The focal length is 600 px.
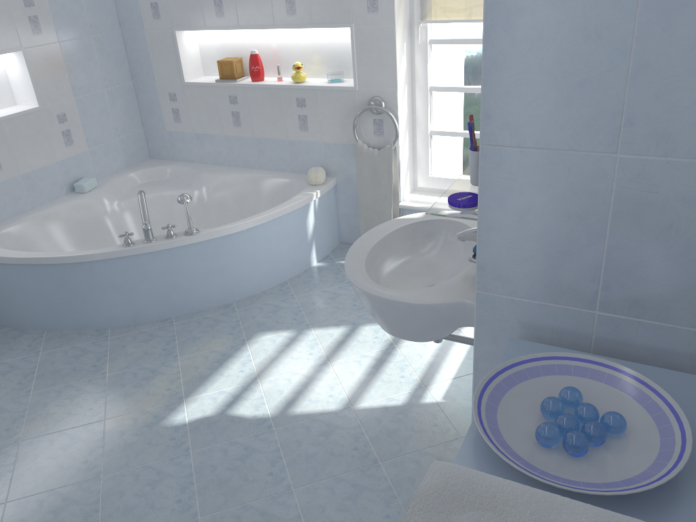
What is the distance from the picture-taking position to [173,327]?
3177 millimetres

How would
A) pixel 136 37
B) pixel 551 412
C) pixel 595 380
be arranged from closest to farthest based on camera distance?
1. pixel 551 412
2. pixel 595 380
3. pixel 136 37

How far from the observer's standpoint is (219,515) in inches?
81.8

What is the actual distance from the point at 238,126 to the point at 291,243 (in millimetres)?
969

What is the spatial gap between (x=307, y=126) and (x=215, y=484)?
2228 mm

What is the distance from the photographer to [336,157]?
145 inches

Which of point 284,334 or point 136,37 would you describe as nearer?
point 284,334

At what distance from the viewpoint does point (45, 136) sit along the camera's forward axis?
3642 millimetres

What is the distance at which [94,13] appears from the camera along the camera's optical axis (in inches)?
150

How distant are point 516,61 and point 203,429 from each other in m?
1.95

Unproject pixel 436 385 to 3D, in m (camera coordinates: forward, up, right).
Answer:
(2.61, -0.54, 0.38)

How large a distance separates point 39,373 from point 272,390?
1177 millimetres

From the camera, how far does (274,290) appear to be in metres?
3.45

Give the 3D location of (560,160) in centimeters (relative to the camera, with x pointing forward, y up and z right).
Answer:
(113, 19, 40)

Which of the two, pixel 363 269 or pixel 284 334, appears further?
pixel 284 334

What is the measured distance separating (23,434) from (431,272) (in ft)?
6.04

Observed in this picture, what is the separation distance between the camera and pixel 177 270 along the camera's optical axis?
3160 mm

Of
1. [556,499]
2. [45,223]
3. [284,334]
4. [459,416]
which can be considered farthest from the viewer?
[45,223]

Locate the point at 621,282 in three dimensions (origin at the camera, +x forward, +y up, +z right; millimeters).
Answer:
(1185, -42, 538)

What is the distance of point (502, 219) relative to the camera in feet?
4.07

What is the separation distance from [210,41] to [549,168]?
3349mm

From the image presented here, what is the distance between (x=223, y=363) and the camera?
2.86 meters

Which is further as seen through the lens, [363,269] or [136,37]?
[136,37]
